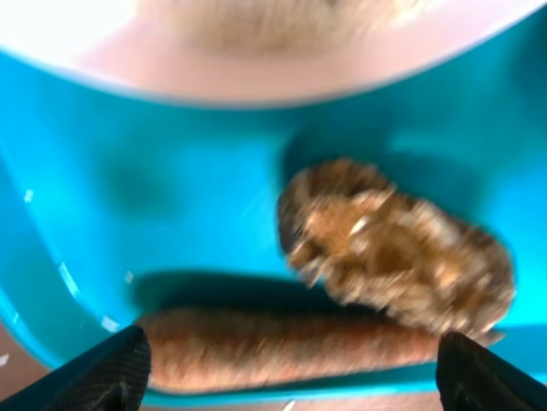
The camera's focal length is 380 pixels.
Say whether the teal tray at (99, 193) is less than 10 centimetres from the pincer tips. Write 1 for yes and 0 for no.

1

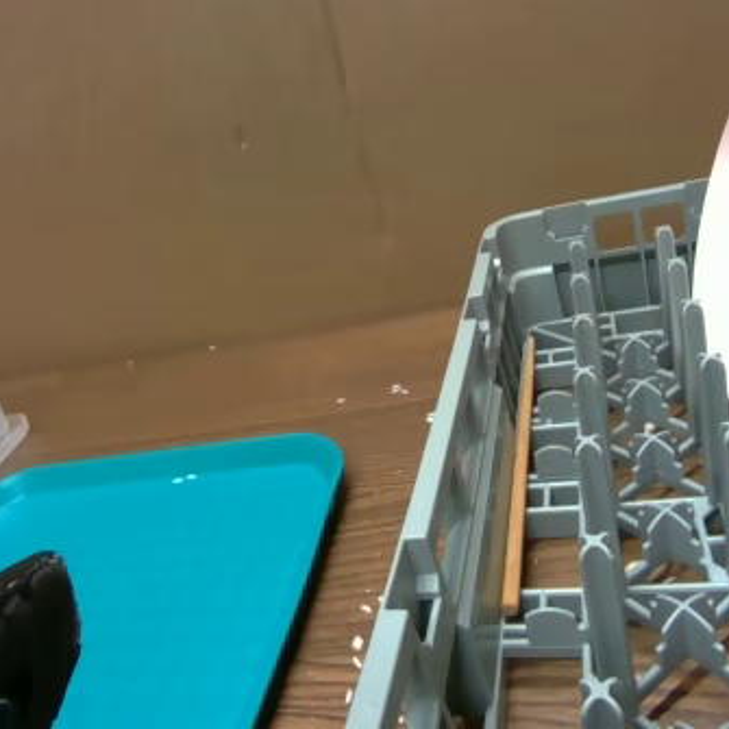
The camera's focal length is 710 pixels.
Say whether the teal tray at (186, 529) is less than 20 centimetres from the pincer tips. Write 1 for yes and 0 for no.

0

